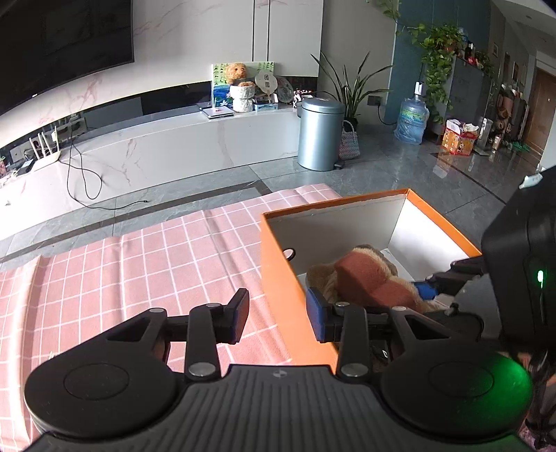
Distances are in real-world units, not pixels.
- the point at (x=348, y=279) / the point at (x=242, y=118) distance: 129 centimeters.
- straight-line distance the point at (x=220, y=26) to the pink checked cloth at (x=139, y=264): 145 centimeters.
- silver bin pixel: (x=321, y=134)
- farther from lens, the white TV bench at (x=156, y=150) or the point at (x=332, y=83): The point at (x=332, y=83).
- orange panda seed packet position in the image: Can't see any orange panda seed packet.
